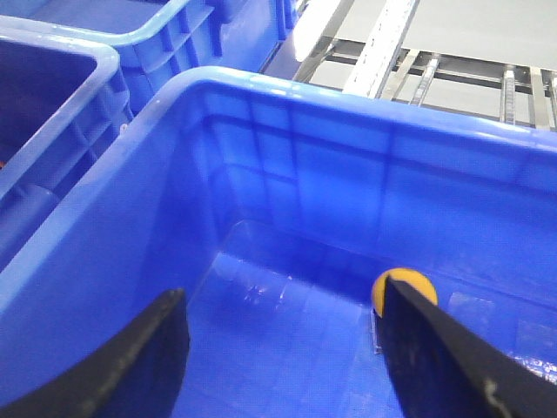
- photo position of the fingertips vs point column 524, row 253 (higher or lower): lower
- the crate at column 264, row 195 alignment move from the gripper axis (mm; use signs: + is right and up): -12, -47
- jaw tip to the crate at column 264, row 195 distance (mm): 230
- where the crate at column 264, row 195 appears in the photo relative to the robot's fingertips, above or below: above
